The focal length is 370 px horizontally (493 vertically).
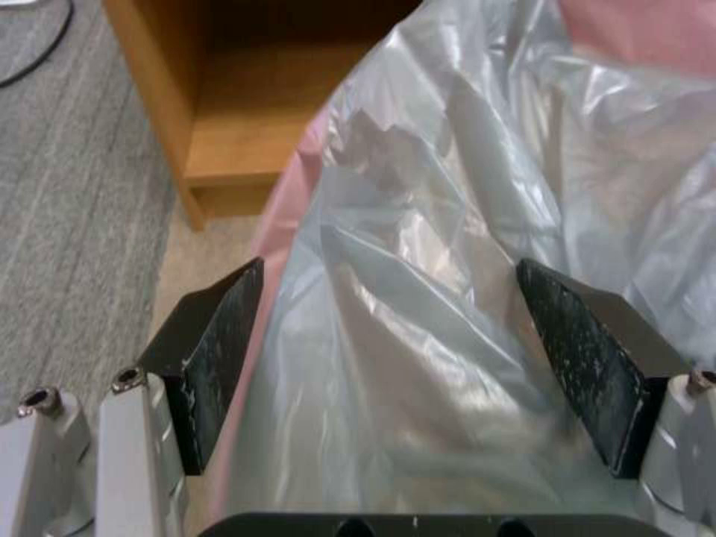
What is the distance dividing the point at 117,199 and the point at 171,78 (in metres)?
0.176

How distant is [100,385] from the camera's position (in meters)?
0.367

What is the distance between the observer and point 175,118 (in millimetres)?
385

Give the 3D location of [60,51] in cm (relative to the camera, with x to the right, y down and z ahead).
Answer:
(-50.2, -27.2, 60.3)

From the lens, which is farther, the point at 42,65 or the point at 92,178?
the point at 42,65

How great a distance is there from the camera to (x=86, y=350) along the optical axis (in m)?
0.382

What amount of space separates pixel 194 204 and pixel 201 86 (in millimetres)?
126

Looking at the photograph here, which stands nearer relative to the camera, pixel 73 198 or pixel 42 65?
pixel 73 198

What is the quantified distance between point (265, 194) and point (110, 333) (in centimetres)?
20.5

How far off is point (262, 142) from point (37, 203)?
0.309 meters

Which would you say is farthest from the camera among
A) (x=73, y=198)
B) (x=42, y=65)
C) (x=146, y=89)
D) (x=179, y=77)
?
(x=42, y=65)

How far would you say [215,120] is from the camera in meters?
0.443

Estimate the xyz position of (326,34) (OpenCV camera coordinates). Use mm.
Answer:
(-48, -256, 531)

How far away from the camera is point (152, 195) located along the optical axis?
1.573 ft

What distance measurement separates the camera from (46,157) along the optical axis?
0.500 metres

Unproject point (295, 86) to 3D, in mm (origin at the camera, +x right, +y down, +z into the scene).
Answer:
(-84, -179, 478)

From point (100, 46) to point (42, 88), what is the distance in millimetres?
104

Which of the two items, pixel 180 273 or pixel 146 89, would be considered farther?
pixel 180 273

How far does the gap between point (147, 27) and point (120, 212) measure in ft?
0.692

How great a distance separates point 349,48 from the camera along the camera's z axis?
20.38 inches

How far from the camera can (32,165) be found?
49.4 cm

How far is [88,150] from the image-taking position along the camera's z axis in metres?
0.510

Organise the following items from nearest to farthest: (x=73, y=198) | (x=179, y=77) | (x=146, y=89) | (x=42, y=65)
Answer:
1. (x=146, y=89)
2. (x=179, y=77)
3. (x=73, y=198)
4. (x=42, y=65)
